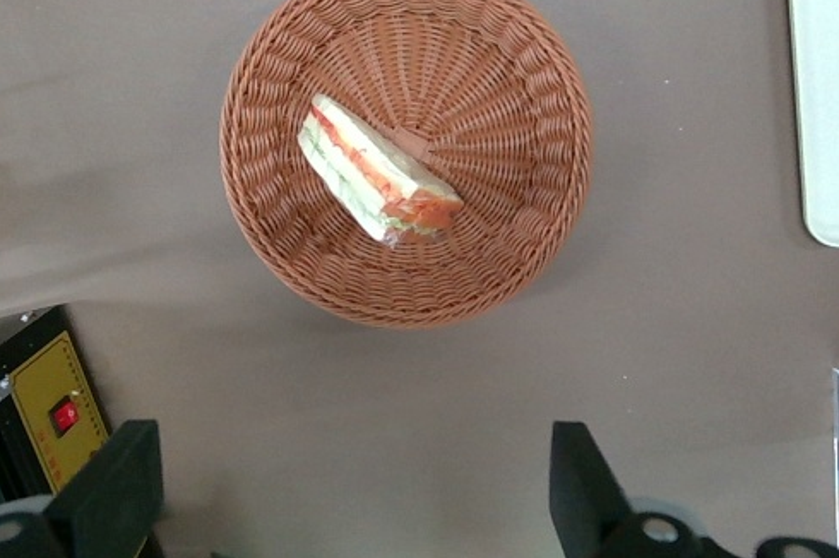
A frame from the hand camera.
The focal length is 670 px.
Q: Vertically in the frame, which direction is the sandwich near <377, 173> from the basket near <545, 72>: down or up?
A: Down.
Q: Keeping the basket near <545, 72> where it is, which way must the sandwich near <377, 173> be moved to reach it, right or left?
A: Right.
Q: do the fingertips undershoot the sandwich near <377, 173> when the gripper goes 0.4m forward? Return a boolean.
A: False
